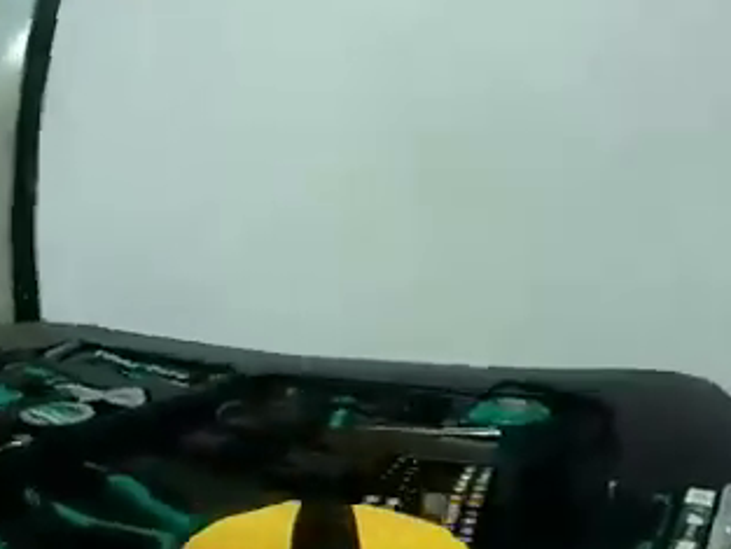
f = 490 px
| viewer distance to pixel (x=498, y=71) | 23.8 in |
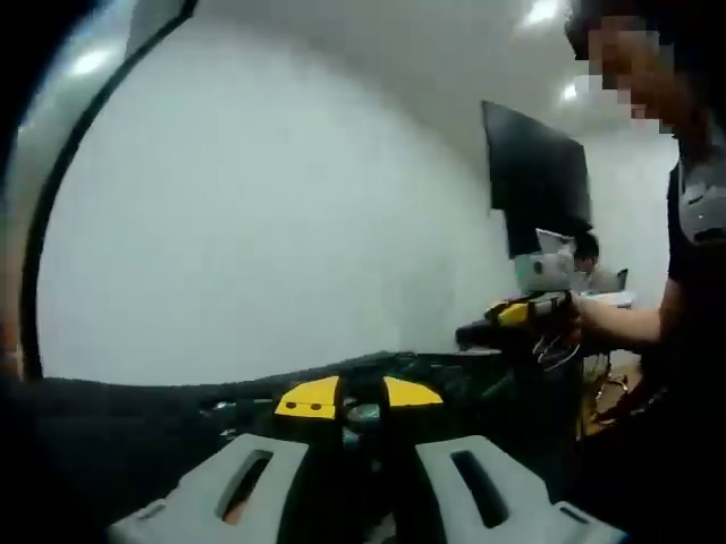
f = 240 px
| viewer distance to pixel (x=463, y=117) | 65.3 in |
